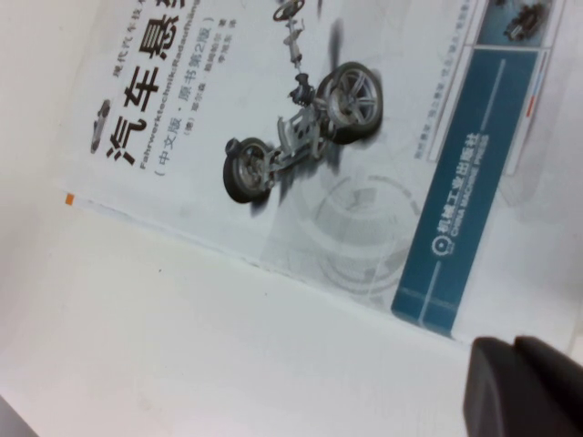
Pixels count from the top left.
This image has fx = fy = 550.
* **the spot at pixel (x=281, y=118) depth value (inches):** 8.8
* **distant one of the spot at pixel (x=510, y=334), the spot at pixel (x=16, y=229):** spot at pixel (x=16, y=229)
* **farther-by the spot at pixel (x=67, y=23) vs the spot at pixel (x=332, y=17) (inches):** 7.2
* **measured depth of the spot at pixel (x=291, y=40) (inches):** 9.0
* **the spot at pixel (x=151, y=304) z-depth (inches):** 11.9
